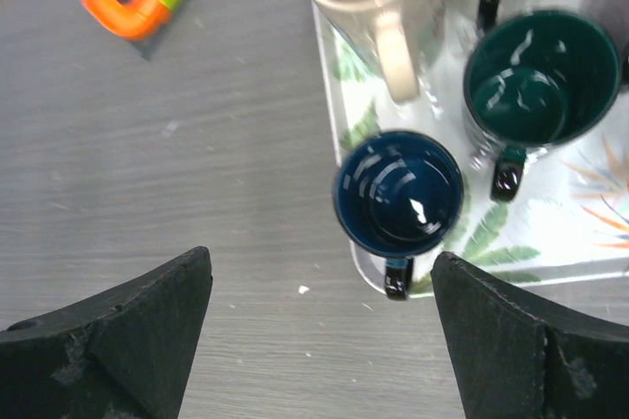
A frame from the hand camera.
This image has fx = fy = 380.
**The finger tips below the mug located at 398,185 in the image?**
yes

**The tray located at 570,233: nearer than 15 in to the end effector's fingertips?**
yes

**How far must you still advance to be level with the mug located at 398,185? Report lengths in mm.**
134 mm

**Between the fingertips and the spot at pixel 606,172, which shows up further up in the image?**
the spot at pixel 606,172

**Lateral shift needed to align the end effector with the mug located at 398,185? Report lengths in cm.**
6.1 cm right

